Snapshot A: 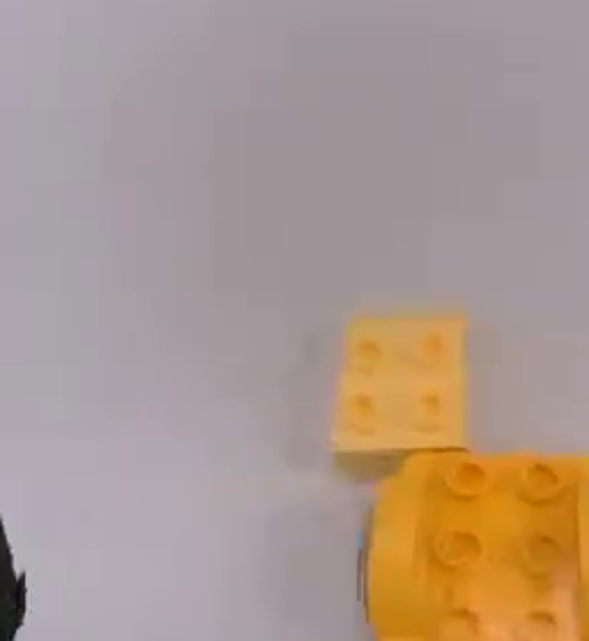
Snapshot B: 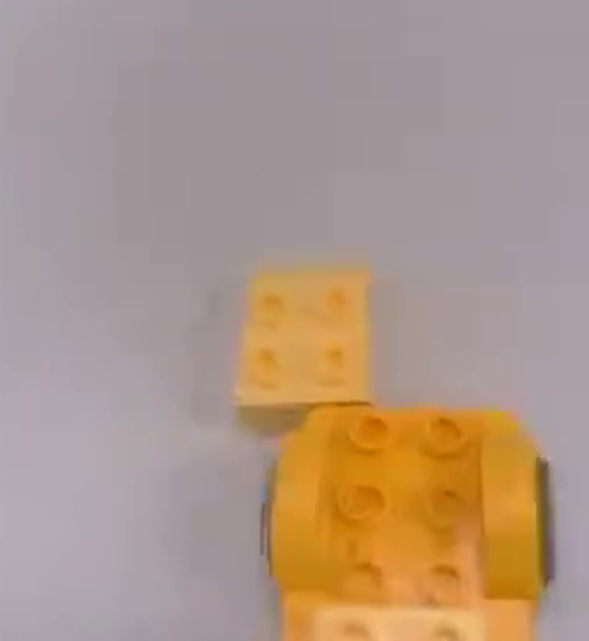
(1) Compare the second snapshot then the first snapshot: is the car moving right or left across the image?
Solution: Right.
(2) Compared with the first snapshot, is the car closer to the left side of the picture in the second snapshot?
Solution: Yes.
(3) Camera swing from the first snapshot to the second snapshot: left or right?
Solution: Right.
